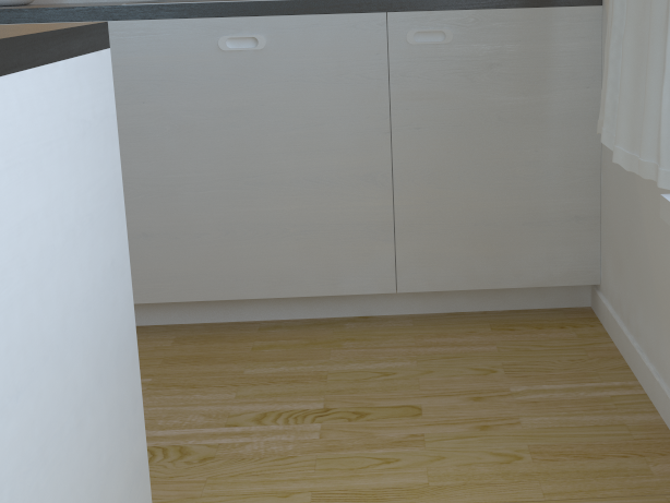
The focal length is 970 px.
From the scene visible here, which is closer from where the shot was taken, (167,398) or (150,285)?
(167,398)

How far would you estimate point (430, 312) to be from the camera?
2941mm

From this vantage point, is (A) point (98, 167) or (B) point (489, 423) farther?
(B) point (489, 423)

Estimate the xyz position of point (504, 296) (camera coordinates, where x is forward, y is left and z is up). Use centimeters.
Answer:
(292, -51, -14)

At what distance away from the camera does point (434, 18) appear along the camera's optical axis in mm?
2609

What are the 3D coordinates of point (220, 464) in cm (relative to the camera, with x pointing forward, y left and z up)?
(213, 24, -45)

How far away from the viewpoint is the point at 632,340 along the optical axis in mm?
2432

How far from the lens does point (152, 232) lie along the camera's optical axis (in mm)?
2815

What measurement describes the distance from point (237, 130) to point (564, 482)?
1335mm

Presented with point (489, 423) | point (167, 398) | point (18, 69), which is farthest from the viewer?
point (167, 398)

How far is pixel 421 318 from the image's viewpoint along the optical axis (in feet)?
9.54

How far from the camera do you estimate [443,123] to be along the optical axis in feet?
8.82

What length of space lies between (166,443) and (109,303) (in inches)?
33.5

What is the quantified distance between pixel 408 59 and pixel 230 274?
0.80 meters

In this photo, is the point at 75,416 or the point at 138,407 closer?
the point at 75,416

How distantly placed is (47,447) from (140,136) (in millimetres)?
1646

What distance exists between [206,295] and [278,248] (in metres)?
0.25

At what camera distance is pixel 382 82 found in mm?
2665

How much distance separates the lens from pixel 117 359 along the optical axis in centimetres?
150

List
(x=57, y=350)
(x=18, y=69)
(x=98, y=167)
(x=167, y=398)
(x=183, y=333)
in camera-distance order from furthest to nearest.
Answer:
(x=183, y=333) > (x=167, y=398) > (x=98, y=167) > (x=57, y=350) > (x=18, y=69)

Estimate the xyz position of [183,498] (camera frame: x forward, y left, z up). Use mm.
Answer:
(2003, 296, -486)

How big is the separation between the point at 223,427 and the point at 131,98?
97 centimetres

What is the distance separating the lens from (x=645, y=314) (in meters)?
2.31
